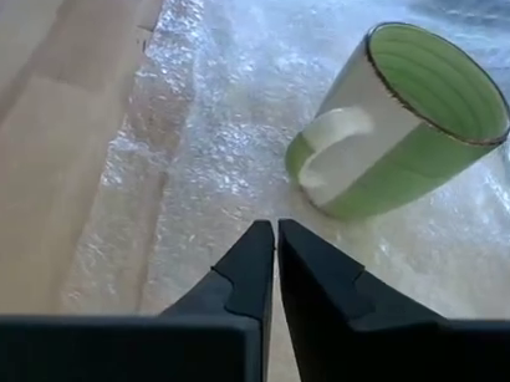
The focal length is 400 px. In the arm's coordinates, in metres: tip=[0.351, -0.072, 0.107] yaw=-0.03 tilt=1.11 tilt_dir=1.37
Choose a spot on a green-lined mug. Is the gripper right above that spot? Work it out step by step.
Green-lined mug: at (413, 118)
Going straight down, the gripper lands at: (177, 359)
Offset right in the picture ≈ 0.077 m
Offset up in the picture ≈ 0.080 m
Picture right, in the arm's axes = (cos(yaw), sin(yaw)) = (cos(-0.03), sin(-0.03)) = (1.000, -0.030)
Picture up, in the arm's axes = (-sin(yaw), cos(yaw)) = (0.030, 1.000)
Move = offset right × picture right + offset up × picture up = 0.077 × (1.000, -0.030) + 0.080 × (0.030, 1.000) = (0.079, 0.078) m
Goal = tip + move = (0.351, -0.072) + (0.079, 0.078) = (0.430, 0.006) m
Distance to move = √(0.079² + 0.078²) = 0.111 m
Lined up (within 0.02 m)? 0.111 ≥ 0.02, so no
